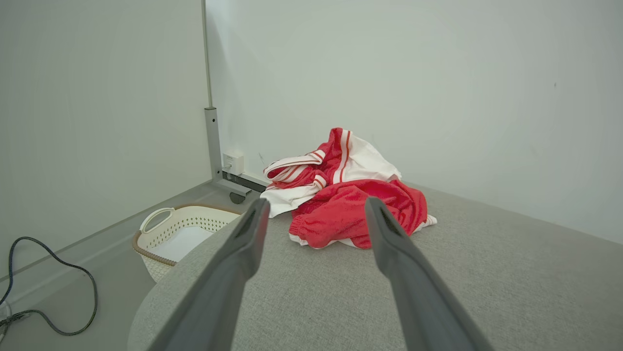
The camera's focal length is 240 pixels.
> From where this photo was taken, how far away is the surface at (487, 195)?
66 centimetres
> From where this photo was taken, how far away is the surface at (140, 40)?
61 centimetres
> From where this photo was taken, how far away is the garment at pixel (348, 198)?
28 centimetres
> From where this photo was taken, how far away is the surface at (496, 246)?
30 centimetres
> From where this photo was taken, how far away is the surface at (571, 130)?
53 centimetres
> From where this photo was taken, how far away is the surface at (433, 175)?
71 centimetres
